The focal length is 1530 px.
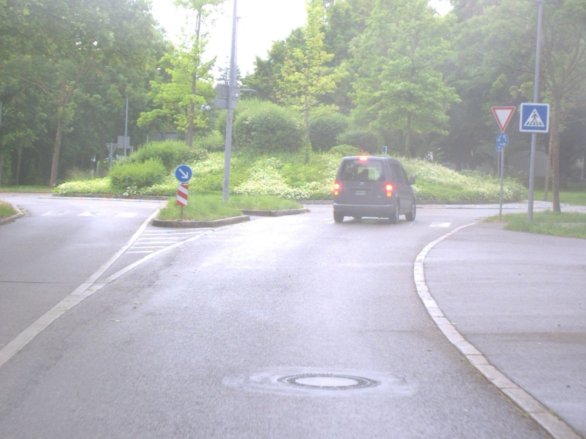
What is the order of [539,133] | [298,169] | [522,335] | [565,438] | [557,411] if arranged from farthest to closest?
[298,169] → [539,133] → [522,335] → [557,411] → [565,438]

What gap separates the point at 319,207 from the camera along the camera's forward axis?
4809 cm

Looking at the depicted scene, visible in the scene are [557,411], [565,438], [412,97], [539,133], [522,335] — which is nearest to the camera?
[565,438]

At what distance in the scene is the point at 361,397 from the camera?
10814 mm

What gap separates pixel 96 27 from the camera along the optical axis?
3429cm

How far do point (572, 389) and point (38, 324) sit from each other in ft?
20.4

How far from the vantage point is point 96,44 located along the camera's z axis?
3935 centimetres

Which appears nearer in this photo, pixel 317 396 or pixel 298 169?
pixel 317 396

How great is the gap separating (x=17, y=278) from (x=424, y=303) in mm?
6045

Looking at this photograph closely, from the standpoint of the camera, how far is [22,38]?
34075mm

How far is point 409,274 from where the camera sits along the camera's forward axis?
2410 cm

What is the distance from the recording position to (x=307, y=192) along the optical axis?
5655 centimetres

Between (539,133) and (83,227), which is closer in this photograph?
(83,227)

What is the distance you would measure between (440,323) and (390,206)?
24.9 m

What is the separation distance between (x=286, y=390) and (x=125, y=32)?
24479 millimetres

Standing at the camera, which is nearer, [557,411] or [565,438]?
[565,438]

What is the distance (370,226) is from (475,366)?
91.2 ft

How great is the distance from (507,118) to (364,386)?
108ft

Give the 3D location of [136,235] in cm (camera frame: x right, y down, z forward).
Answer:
(-344, 36, 3347)

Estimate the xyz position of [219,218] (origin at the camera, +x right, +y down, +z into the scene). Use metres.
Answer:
(-1.78, -0.02, 37.26)

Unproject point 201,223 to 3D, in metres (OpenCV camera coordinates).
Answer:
(-2.20, 0.09, 36.79)

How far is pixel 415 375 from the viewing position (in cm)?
1183

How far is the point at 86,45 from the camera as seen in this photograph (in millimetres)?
39278
